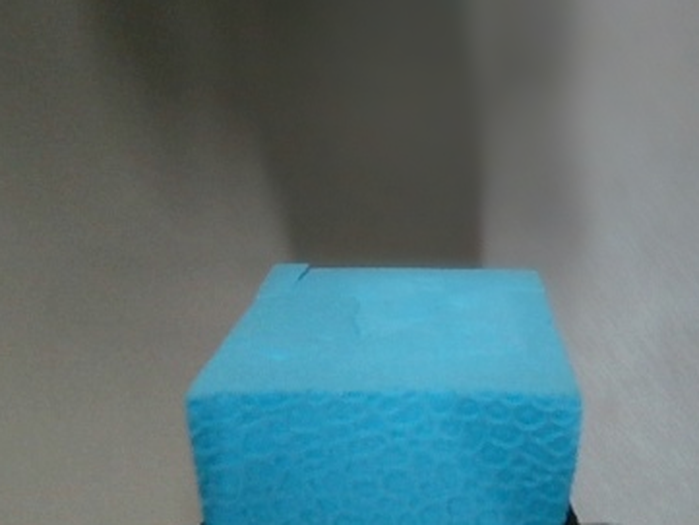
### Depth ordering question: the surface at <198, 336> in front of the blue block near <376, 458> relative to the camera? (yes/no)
no

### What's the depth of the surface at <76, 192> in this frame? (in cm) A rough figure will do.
about 26 centimeters

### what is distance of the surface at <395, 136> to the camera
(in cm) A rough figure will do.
about 23 centimeters

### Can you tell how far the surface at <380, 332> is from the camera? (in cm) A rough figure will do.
about 13 centimeters

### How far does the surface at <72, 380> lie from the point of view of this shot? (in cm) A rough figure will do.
about 28 centimeters

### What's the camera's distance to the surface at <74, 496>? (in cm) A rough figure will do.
about 29 centimeters

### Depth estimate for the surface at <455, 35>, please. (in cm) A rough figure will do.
about 22 centimeters

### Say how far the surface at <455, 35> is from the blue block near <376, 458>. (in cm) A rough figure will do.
about 15 centimeters

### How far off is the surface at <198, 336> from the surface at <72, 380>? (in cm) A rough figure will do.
about 5 centimeters

